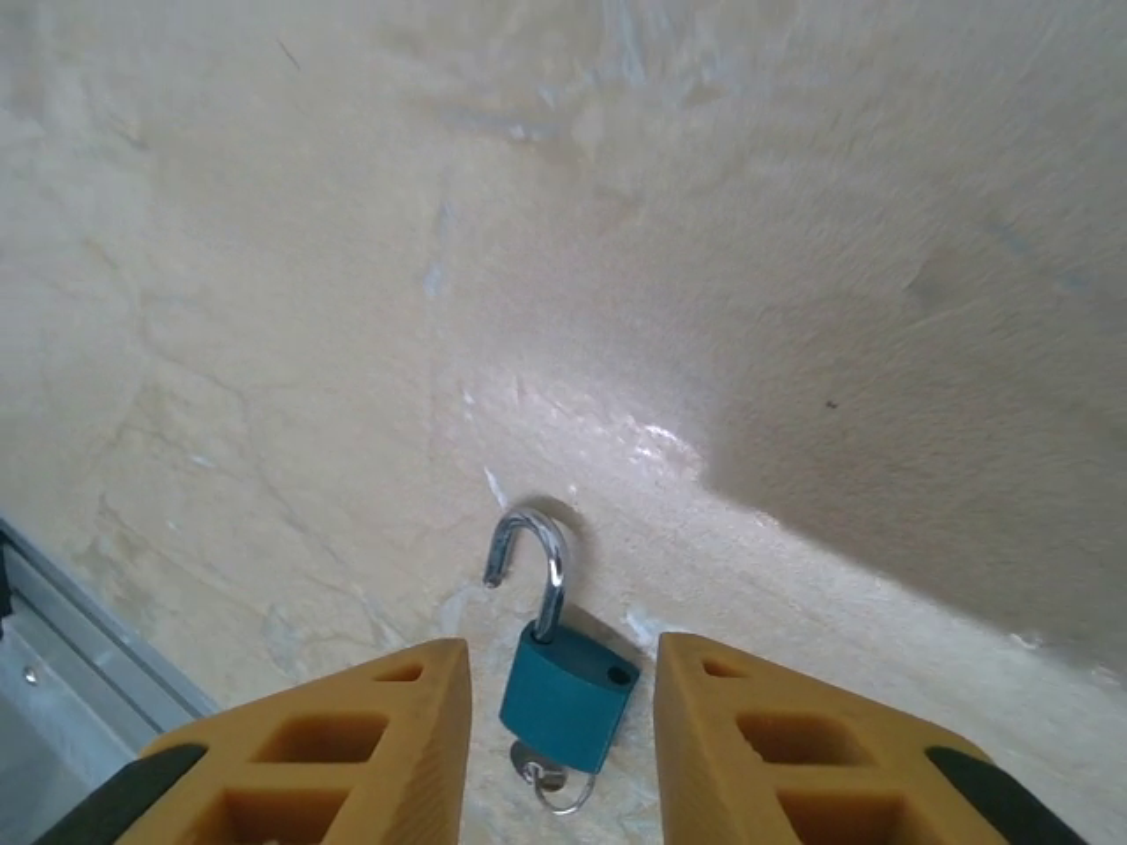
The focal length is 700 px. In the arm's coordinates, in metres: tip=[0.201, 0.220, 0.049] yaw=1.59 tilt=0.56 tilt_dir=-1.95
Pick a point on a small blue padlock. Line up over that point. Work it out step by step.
Small blue padlock: at (567, 687)
Spot straight below the gripper: (673, 556)
Gap right in the picture ≈ -0.018 m
Gap up in the picture ≈ -0.029 m
Picture right, in the arm's axes = (cos(yaw), sin(yaw)) = (cos(1.59), sin(1.59)) = (-0.019, 1.000)
Picture up, in the arm's axes = (-sin(yaw), cos(yaw)) = (-1.000, -0.019)
Move = gap right × picture right + gap up × picture up = -0.018 × (-0.019, 1.000) + (-0.029) × (-1.000, -0.019) = (0.029, -0.017) m
Target = tip + move = (0.201, 0.220) + (0.029, -0.017) = (0.230, 0.203) m
Length of the move = √(0.029² + (-0.017)²) = 0.034 m
Lined up before moving (within 0.02 m)? 0.034 ≥ 0.02, so no
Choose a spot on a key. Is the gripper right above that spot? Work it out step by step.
Key: at (550, 775)
Spot straight below the gripper: (673, 556)
Gap right in the picture ≈ -0.027 m
Gap up in the picture ≈ -0.061 m
Picture right, in the arm's axes = (cos(yaw), sin(yaw)) = (cos(1.59), sin(1.59)) = (-0.019, 1.000)
Picture up, in the arm's axes = (-sin(yaw), cos(yaw)) = (-1.000, -0.019)
Move = gap right × picture right + gap up × picture up = -0.027 × (-0.019, 1.000) + (-0.061) × (-1.000, -0.019) = (0.062, -0.026) m
Target = tip + move = (0.201, 0.220) + (0.062, -0.026) = (0.263, 0.194) m
Length of the move = √(0.062² + (-0.026)²) = 0.067 m
Lined up (within 0.02 m)? 0.067 ≥ 0.02, so no
